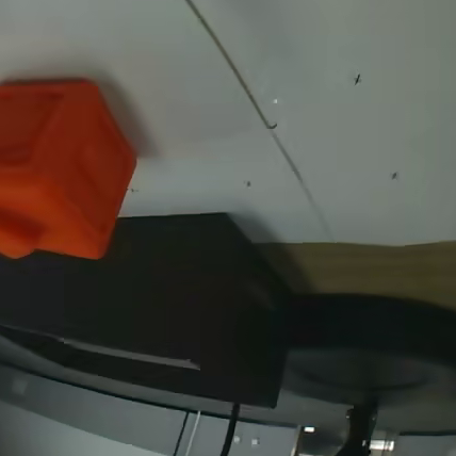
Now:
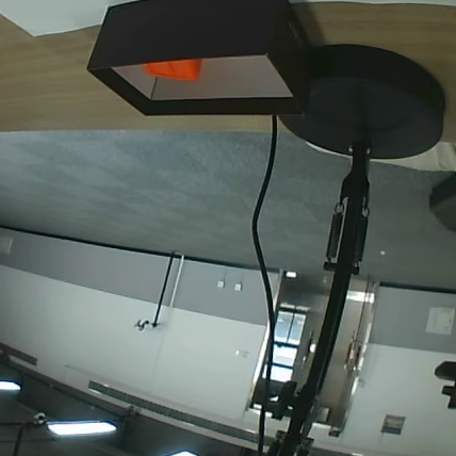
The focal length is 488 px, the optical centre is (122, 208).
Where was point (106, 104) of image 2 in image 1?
hidden
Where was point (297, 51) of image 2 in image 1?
[258, 327]
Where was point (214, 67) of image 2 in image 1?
hidden
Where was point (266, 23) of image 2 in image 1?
[192, 306]
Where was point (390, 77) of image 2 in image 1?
[409, 343]
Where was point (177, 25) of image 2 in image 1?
[71, 282]
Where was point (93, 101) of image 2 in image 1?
hidden
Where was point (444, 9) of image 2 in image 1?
out of view
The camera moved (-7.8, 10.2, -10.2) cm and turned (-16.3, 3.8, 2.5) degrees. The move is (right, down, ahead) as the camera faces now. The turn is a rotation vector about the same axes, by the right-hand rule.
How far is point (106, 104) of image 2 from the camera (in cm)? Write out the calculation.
Match in image 1: hidden, so can't triangulate
Estimated depth ≈ 59.9 cm
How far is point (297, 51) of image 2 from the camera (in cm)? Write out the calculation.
Match in image 1: (258, 327)
Lens distortion: too large to triangulate
Estimated depth ≈ 31.6 cm
